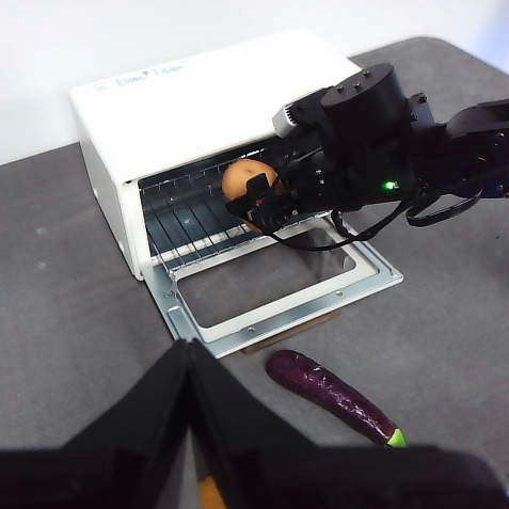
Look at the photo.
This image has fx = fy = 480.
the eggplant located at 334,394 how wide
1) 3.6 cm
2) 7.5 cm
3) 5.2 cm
1
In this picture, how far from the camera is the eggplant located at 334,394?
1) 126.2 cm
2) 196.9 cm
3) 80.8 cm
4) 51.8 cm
4
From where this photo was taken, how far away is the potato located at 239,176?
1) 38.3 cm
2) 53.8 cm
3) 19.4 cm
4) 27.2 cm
2
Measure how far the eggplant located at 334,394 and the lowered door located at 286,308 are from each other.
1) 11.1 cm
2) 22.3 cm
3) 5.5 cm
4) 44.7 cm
1
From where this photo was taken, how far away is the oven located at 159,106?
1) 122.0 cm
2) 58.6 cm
2
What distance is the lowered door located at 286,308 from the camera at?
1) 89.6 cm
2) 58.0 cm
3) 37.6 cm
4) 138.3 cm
2
